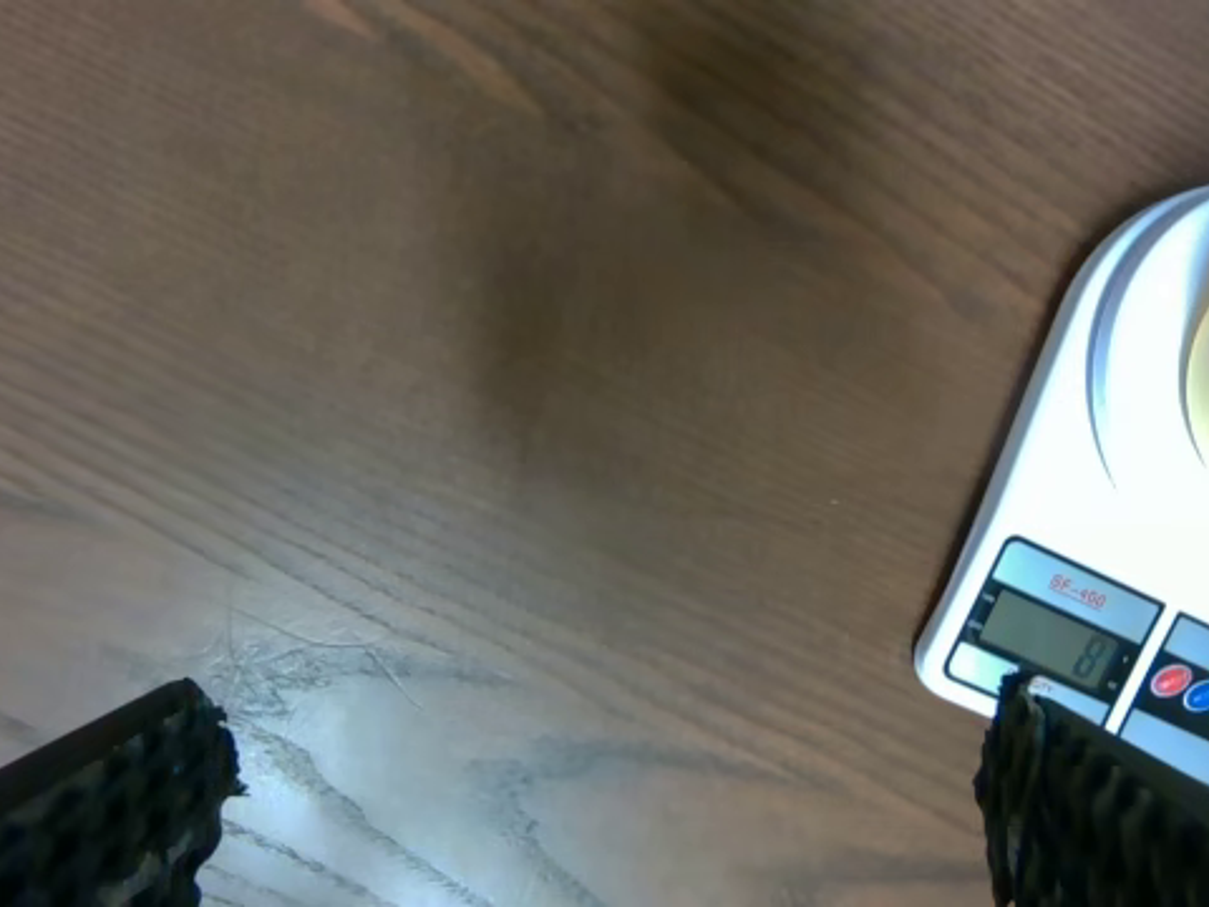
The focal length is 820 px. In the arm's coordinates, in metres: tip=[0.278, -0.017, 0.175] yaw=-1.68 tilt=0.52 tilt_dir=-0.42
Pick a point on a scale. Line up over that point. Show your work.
Scale: at (1147, 588)
Where the gripper would land: (516, 577)
Error right in the image ≈ 0.221 m
Error up in the image ≈ -0.004 m
Image right, in the arm's axes = (cos(yaw), sin(yaw)) = (cos(-1.68), sin(-1.68)) = (-0.109, -0.994)
Image up, in the arm's axes = (-sin(yaw), cos(yaw)) = (0.994, -0.109)
Move = error right * image right + error up * image up = 0.221 * (-0.109, -0.994) + (-0.004) * (0.994, -0.109) = (-0.028, -0.219) m
Target = tip + move = (0.278, -0.017) + (-0.028, -0.219) = (0.250, -0.236) m
Length of the move = sqrt((-0.028)^2 + (-0.219)^2) = 0.221 m
Already lined up (within 0.02 m)? 0.221 >= 0.02, so no
